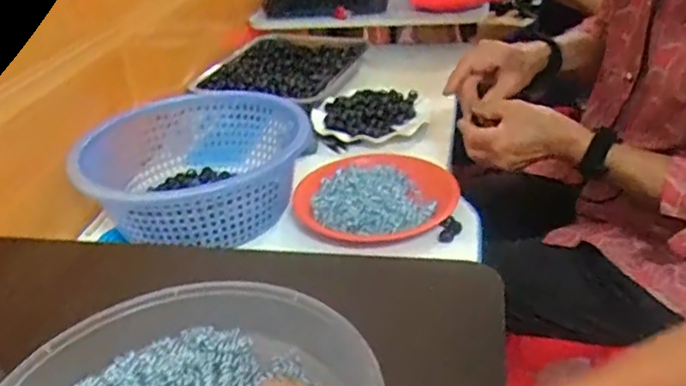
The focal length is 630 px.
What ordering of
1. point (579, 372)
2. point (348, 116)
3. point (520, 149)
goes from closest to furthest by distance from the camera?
point (520, 149)
point (348, 116)
point (579, 372)

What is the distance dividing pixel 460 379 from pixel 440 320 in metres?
0.055

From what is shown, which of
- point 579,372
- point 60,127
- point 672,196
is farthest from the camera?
point 579,372

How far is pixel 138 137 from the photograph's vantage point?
2.901 ft

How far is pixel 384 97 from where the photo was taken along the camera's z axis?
1047 millimetres

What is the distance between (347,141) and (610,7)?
0.409 m

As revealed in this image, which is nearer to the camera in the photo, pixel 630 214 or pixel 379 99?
pixel 630 214

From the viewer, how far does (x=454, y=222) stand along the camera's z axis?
735 mm

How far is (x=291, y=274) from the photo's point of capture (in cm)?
54.1

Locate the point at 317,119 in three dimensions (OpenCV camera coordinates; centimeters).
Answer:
(-4.1, -11.9, 102.2)

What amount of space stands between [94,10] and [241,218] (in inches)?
14.87

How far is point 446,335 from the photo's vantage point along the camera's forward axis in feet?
1.734

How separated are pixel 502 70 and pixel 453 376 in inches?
16.57

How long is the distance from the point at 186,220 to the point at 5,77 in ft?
1.105

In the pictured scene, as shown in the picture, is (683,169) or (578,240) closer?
(683,169)

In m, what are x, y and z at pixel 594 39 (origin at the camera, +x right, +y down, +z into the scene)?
(0.359, -0.218, 0.903)

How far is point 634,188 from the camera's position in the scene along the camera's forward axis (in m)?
0.703

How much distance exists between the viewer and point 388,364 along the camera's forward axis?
544mm

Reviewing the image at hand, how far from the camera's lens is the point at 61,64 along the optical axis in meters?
0.848

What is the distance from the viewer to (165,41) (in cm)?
140.4

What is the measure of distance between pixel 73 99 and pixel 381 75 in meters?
0.604

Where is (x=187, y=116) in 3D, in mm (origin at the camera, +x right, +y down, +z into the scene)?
(-224, -110, 910)

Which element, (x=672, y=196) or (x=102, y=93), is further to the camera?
(x=102, y=93)
